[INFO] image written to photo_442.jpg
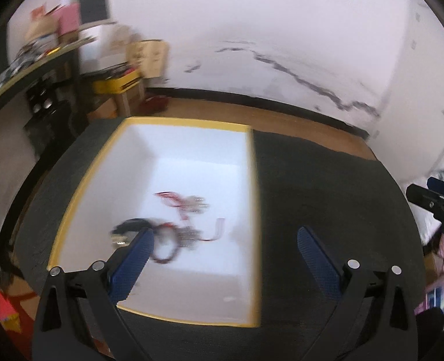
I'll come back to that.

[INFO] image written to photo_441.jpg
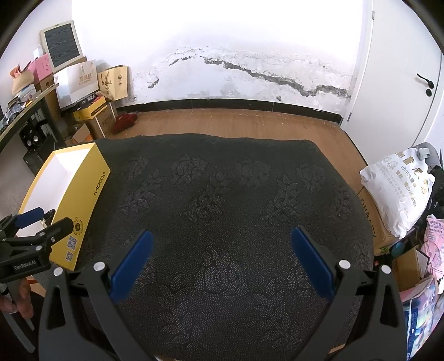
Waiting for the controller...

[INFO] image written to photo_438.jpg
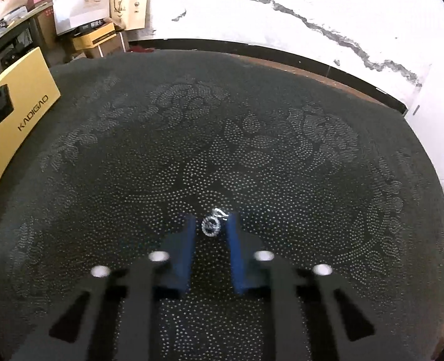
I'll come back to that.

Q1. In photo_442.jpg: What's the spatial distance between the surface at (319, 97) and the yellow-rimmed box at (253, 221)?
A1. Roughly 66.6 inches.

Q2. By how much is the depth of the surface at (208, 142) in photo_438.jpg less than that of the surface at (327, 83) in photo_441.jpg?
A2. 41.2 inches.

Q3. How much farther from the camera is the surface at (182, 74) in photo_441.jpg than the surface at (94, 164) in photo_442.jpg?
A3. 43.0 inches.

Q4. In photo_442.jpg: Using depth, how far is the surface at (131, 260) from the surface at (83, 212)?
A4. Roughly 7.9 inches.

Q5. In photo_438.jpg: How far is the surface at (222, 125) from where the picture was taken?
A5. Roughly 7.0 inches.

